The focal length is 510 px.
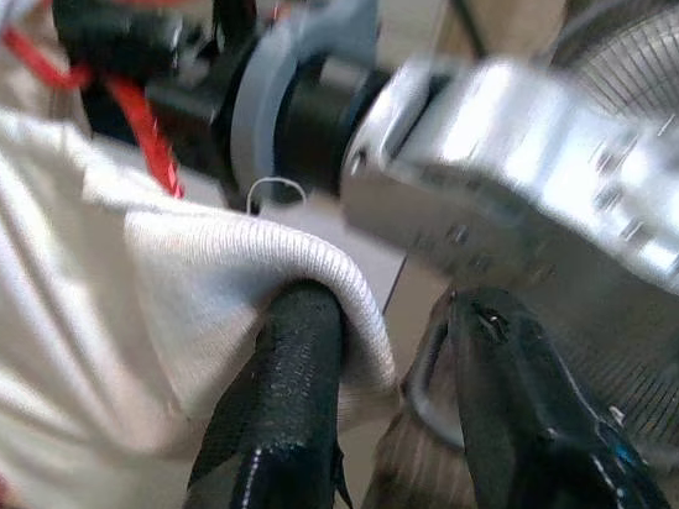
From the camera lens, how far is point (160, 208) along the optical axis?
0.322 ft

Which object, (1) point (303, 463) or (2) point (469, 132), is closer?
(1) point (303, 463)

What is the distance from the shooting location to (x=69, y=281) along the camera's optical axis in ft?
0.401

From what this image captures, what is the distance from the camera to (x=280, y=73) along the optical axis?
0.429 ft

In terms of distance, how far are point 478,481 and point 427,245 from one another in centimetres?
7.2

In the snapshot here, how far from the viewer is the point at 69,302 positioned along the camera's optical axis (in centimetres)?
12.1

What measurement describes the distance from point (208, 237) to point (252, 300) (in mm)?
14

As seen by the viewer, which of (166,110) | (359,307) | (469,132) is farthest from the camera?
(166,110)

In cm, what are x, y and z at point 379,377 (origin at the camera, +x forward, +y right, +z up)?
(8.9, 0.7, -2.2)

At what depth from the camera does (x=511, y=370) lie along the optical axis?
0.071 m

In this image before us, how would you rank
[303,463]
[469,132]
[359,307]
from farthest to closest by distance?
[469,132] > [359,307] > [303,463]

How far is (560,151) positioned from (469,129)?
21 millimetres

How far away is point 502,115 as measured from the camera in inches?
4.41

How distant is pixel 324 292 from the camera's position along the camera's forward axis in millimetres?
88

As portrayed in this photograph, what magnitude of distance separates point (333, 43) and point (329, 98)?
2.1cm

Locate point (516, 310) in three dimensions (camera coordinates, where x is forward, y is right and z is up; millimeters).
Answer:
(90, 32, -10)

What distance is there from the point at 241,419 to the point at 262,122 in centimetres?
9.1

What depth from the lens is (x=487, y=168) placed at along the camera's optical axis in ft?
0.348

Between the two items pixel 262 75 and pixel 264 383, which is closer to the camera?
pixel 264 383

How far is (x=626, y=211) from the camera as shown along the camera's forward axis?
106 millimetres

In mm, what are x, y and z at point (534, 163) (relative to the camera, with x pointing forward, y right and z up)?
(106, 42, 19)

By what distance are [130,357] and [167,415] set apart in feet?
0.053

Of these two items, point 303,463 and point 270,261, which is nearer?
point 303,463
